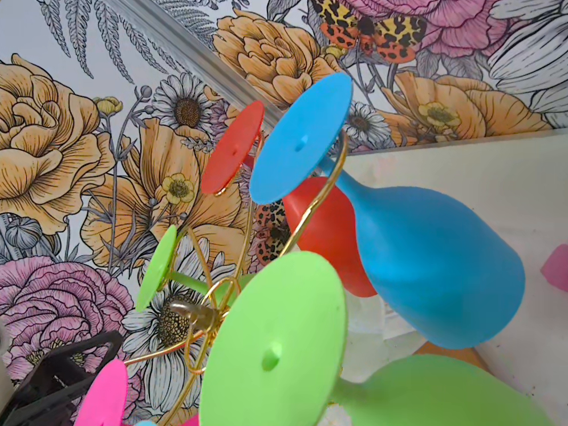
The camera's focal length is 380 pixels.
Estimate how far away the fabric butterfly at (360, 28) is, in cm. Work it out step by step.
Actual span ~ 13.8 cm
Endpoints: (321, 19), (419, 43)
Span in pixels = sqrt((419 - 321)**2 + (43 - 19)**2) = 101 px
Distance from the camera = focal length * actual span / span in pixels = 380 * 13.8 / 101 = 51.9 cm
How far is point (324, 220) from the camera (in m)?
0.314
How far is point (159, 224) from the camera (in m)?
0.758
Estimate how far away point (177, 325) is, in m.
0.783
